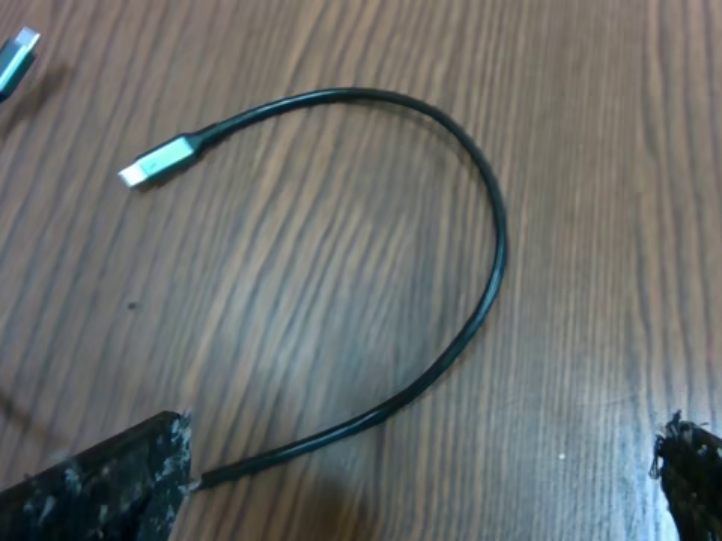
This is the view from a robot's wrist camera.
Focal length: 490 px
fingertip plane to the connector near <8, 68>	5.6 in.
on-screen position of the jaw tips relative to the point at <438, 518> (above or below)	Above.
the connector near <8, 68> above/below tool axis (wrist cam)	2.4 in up.
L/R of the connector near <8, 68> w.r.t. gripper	Left.
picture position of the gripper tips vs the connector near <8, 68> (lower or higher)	Lower.
